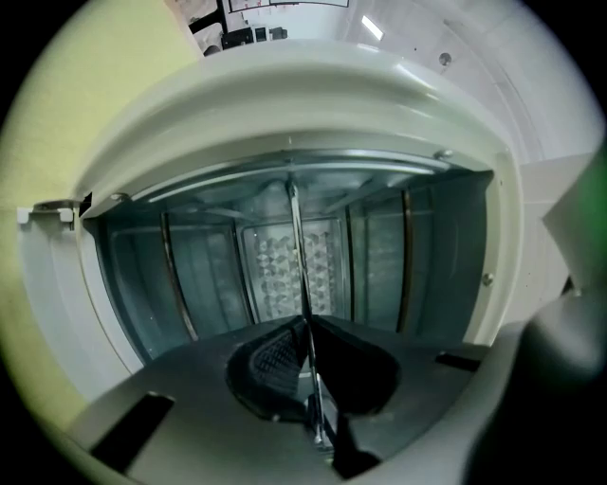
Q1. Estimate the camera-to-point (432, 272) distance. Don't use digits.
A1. three inches

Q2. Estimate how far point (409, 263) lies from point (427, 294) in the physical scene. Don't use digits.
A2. one inch

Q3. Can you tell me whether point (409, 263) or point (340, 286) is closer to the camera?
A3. point (409, 263)

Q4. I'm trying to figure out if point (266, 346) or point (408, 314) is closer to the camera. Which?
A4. point (266, 346)

